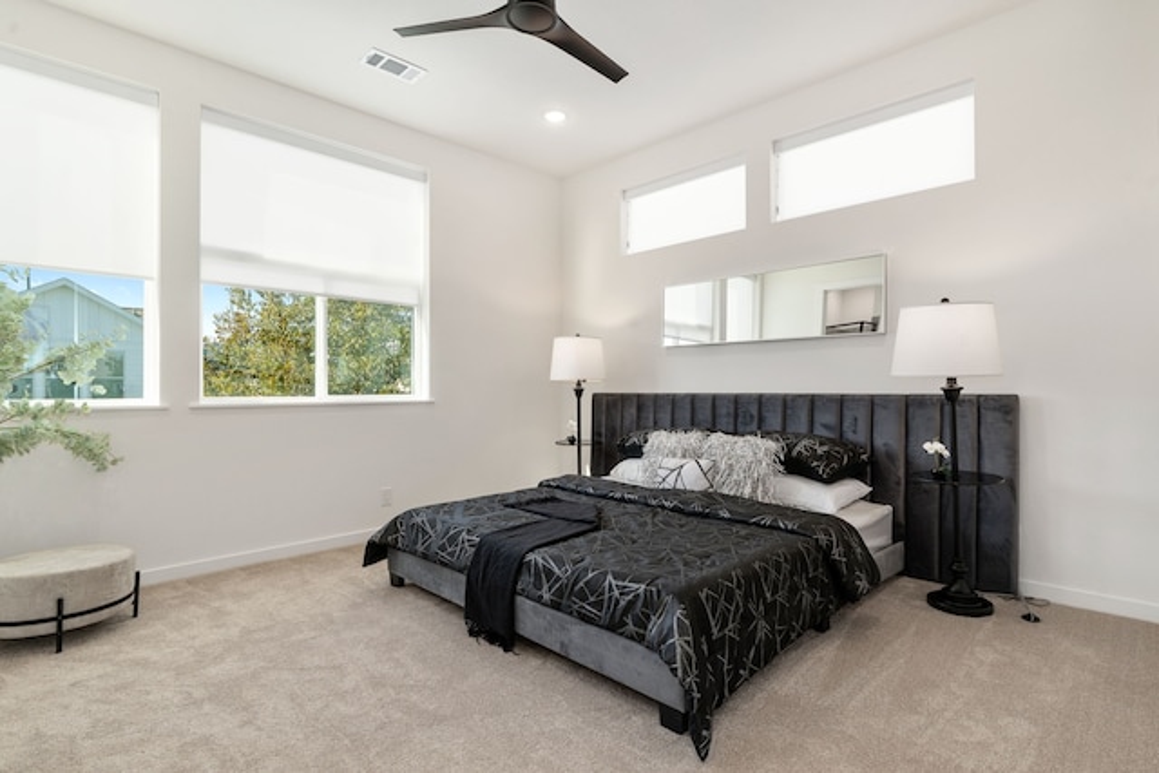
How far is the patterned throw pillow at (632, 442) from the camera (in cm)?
431.4
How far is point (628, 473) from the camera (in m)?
4.09
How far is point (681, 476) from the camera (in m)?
3.57
